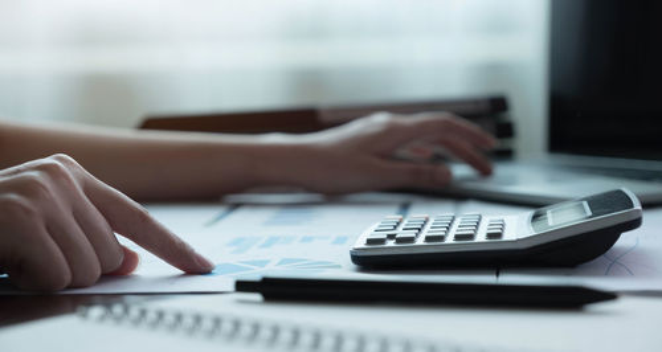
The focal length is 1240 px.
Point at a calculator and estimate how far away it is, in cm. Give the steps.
Pixel: (503, 236)
Edge pixels: (350, 252), (641, 220)
Span in pixels = sqrt((641 - 350)^2 + (252 - 220)^2) = 293 px
Real span ≈ 12.3 cm
Distance = focal length * real span / span in pixels = 1240 * 12.3 / 293 = 52.1 cm
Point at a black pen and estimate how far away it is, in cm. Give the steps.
Pixel: (421, 293)
Edge pixels: (236, 287), (614, 298)
Span in pixels = sqrt((614 - 236)^2 + (298 - 287)^2) = 378 px
Real span ≈ 14.1 cm
Distance = focal length * real span / span in pixels = 1240 * 14.1 / 378 = 46.3 cm
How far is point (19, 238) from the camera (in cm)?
47.7
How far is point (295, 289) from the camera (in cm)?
47.0
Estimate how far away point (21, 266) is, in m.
0.488
